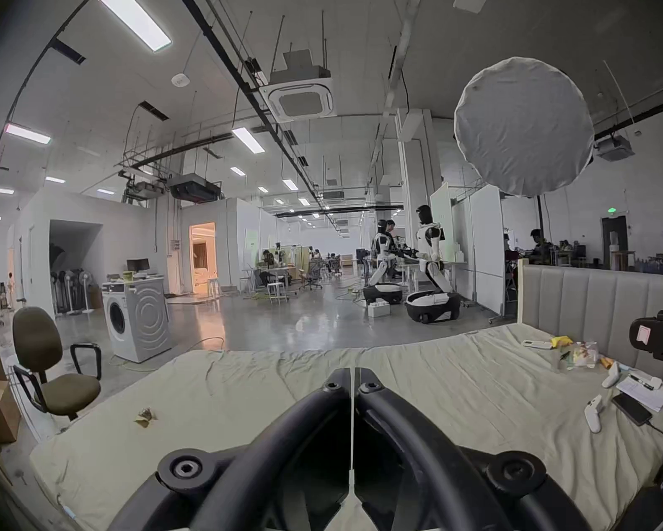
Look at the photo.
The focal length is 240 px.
In the depth comparison of the spot at pixel (x=516, y=86) and the spot at pixel (x=466, y=269), the closer one is the spot at pixel (x=516, y=86).
From the look of it, the spot at pixel (x=256, y=68) is 3.93 metres from the camera.
In this photo, of the spot at pixel (x=431, y=64) and the spot at pixel (x=483, y=280), the more distant one is the spot at pixel (x=431, y=64).
The scene depth at the spot at pixel (x=371, y=83) is 4.70 metres.
Along the camera's viewing axis, the spot at pixel (x=327, y=290) is 6.35 metres out.
